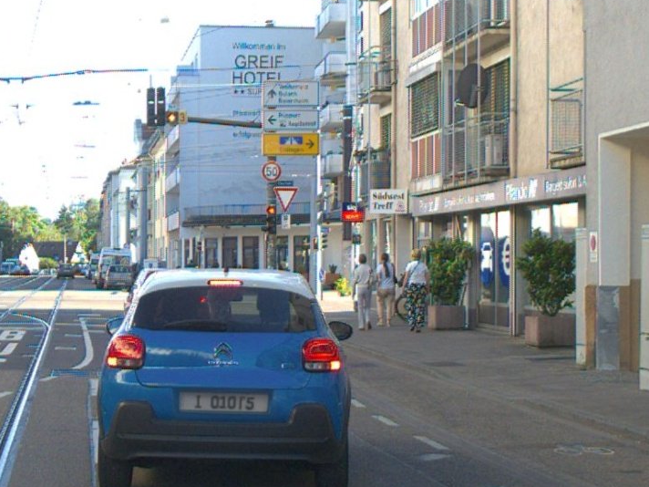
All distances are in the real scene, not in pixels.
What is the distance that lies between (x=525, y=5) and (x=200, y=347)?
821 inches

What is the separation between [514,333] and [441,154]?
494 cm

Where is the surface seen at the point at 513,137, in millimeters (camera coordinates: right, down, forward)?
(3657, -1967, 29305)

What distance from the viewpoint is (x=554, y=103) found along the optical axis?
25387 millimetres

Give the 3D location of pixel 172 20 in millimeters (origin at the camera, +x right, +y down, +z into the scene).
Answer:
(-5679, -7949, 54855)

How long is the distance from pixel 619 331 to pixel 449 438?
25.1 ft

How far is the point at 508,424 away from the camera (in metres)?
14.8

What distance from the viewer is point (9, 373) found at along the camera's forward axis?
785 inches

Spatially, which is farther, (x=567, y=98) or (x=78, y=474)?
(x=567, y=98)

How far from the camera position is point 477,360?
22.7 metres

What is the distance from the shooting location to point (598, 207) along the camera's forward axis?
824 inches

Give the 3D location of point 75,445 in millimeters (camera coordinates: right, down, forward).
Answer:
(-2109, 1637, 12336)

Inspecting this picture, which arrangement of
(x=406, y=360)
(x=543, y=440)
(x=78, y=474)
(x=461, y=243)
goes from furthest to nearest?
(x=461, y=243), (x=406, y=360), (x=543, y=440), (x=78, y=474)

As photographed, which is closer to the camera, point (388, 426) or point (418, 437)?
point (418, 437)

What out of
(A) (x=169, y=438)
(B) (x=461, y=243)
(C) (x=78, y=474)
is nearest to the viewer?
(A) (x=169, y=438)

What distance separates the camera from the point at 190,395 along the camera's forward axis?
30.3 feet

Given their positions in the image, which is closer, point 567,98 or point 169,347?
point 169,347

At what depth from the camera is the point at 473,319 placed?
106 feet

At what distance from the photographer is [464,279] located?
32918 millimetres

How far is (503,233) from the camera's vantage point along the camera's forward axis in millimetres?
30609

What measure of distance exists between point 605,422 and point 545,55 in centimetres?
1425

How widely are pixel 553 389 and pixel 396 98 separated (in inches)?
894

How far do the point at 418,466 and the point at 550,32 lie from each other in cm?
1506
